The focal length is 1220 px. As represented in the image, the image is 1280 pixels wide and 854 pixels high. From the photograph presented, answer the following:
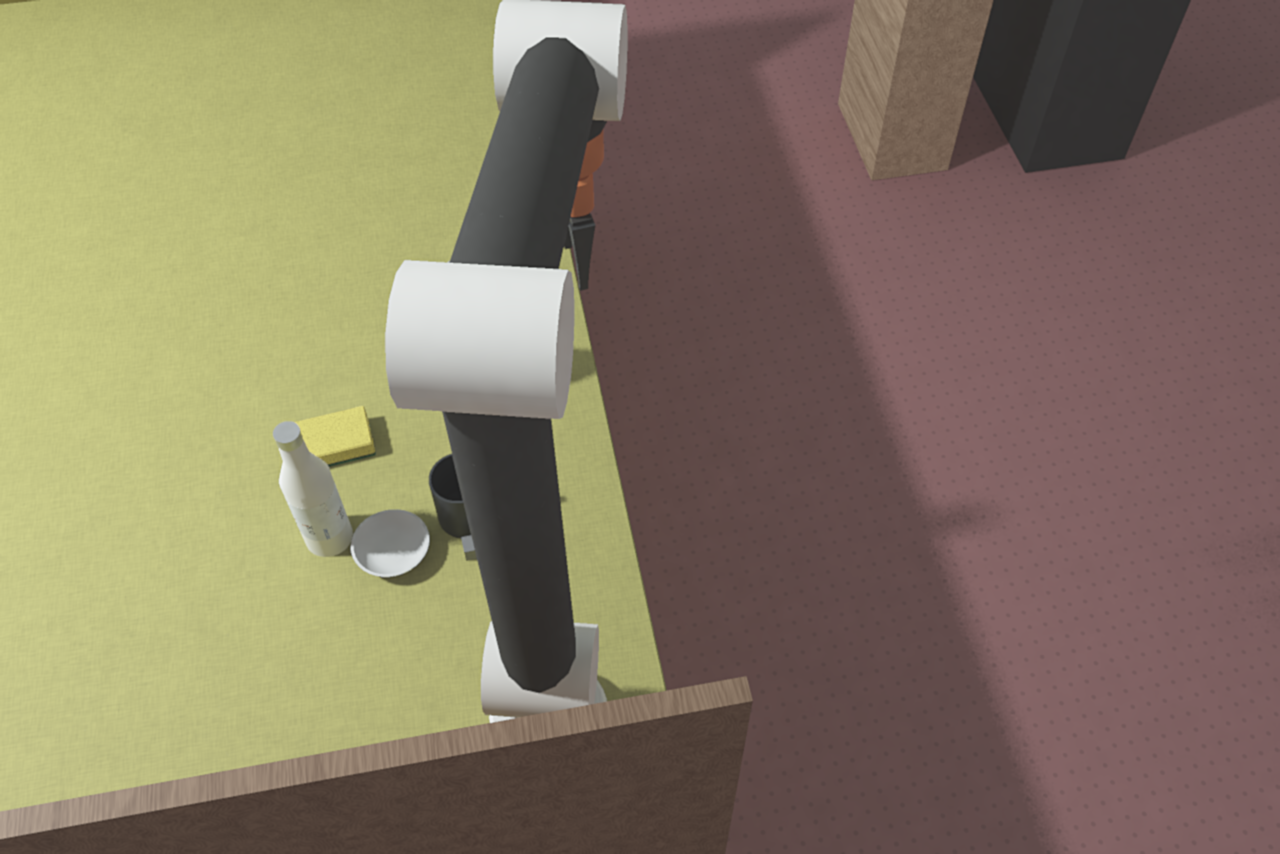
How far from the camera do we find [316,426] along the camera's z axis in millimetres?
1629

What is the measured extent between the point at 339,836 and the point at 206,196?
126.4 cm

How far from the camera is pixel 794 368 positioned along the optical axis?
2563 mm

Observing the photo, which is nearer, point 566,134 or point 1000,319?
point 566,134

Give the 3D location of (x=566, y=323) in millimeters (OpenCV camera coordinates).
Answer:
(-50, -71, 835)

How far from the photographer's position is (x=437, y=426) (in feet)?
5.467

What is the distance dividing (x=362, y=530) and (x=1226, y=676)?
1.546m

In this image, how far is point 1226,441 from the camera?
8.040 feet

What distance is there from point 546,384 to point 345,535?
32.39 inches

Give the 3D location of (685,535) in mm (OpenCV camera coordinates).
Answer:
(87, 207, 2327)

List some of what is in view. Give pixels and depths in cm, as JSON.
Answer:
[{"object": "sponge", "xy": [339, 436], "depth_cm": 162.0}]

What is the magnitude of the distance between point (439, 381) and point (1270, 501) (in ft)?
6.819

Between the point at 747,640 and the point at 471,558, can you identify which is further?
the point at 747,640

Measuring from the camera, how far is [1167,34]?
8.647 ft

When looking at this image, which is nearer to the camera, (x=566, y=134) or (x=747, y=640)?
(x=566, y=134)

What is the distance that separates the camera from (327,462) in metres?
1.618

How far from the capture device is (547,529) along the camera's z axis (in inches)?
39.45

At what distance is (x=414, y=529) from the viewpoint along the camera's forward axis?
1.558 metres
